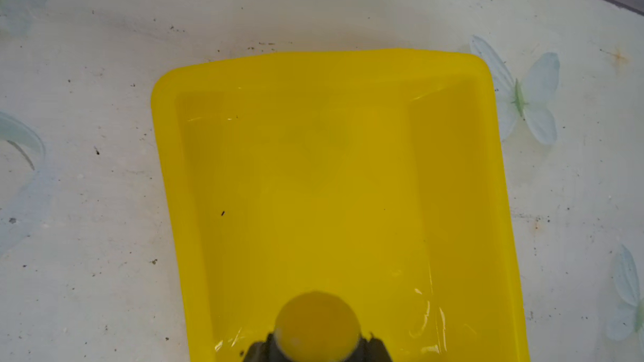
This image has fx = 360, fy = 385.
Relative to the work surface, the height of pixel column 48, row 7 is 0 millimeters.
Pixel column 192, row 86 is 76 millimeters above the work surface.
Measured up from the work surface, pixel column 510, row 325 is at 75 millimeters.
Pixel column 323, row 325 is 159 millimeters above the work surface.
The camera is 230 millimeters above the work surface.
